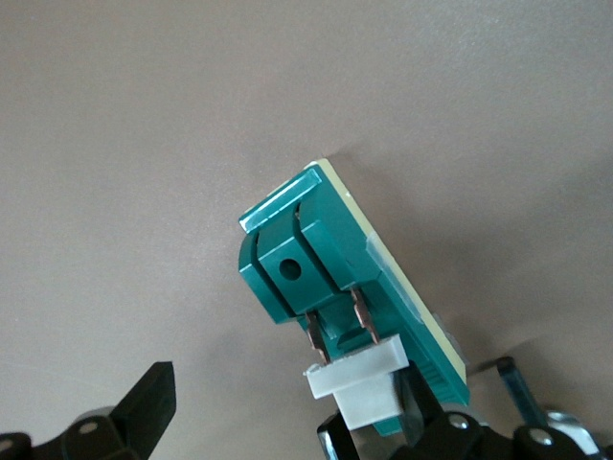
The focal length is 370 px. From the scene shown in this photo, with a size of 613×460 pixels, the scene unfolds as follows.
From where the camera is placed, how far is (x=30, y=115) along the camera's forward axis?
0.21 meters

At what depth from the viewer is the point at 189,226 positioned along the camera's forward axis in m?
0.20

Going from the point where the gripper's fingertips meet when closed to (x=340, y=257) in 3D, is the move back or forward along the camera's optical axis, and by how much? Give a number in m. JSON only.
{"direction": "back", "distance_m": 0.032}

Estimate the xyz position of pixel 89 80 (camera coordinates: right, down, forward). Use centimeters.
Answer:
(-11.7, -8.0, 19.6)

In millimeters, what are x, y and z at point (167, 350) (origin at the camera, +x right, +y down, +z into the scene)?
(-88, 74, 228)

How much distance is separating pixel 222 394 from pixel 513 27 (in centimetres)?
23.4

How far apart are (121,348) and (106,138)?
0.13 m

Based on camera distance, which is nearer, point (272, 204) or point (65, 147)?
point (272, 204)

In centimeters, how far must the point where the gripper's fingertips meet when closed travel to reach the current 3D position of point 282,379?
5.0

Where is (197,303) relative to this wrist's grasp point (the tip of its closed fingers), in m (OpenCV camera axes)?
(-0.053, -0.019, 0.048)

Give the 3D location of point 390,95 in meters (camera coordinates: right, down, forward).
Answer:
(0.034, -0.057, 0.155)

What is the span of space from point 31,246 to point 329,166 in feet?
0.69

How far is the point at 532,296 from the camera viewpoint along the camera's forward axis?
0.519ft

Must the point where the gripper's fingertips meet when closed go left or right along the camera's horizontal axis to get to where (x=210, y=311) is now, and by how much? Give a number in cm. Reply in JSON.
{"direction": "left", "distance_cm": 4.5}

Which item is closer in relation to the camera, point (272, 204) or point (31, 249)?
point (272, 204)

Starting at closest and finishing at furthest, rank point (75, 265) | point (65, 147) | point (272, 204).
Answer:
point (272, 204)
point (65, 147)
point (75, 265)

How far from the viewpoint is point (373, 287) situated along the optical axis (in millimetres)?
145

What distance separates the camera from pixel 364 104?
159 mm

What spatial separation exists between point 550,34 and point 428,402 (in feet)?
0.45

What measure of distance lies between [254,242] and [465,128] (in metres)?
0.10

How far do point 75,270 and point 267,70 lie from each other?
0.580 feet

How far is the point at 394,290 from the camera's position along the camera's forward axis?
0.15 m

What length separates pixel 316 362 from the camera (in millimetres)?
198

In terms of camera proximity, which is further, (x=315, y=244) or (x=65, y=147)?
(x=65, y=147)

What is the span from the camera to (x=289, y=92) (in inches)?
6.56

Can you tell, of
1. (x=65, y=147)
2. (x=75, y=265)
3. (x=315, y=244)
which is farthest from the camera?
(x=75, y=265)

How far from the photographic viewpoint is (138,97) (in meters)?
0.19
